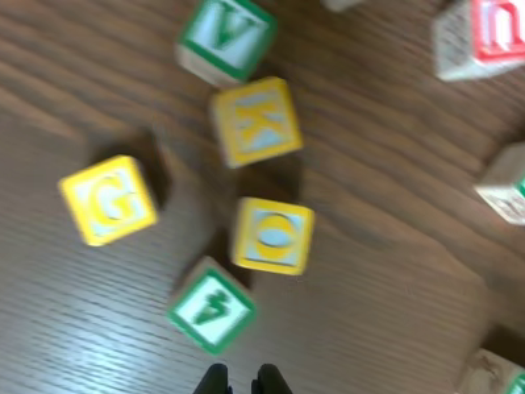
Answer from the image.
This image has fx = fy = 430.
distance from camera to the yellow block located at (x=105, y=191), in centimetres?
I'd say 17.5 cm.
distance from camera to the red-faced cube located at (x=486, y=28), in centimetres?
I'd say 18.5 cm.
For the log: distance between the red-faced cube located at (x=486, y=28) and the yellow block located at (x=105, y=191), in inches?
Around 7.0 in, point to point.
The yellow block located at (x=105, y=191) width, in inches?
Around 1.3 in, I'd say.
